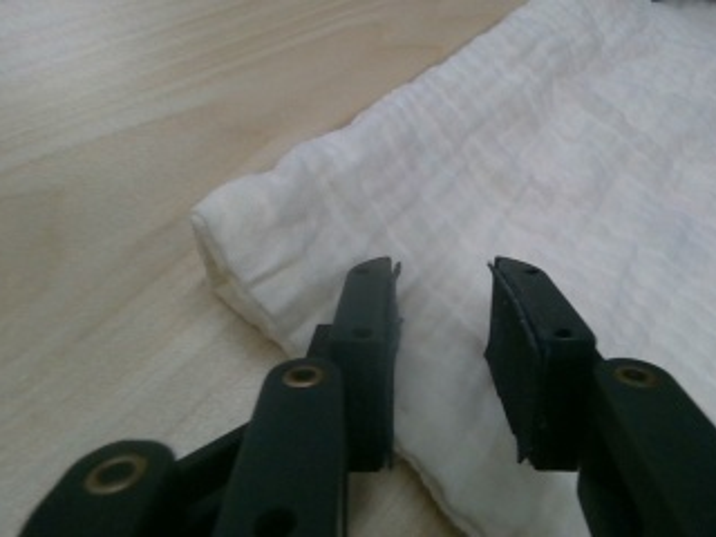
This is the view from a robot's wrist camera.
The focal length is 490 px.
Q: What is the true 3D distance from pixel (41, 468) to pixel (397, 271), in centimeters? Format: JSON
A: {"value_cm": 7.5}
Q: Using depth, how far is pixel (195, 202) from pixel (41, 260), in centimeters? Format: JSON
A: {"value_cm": 3.5}
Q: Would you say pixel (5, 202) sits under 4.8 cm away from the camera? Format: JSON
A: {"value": false}
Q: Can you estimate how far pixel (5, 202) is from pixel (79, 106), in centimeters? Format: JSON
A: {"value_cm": 3.4}
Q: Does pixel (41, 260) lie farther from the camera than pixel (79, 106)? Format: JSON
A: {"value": false}
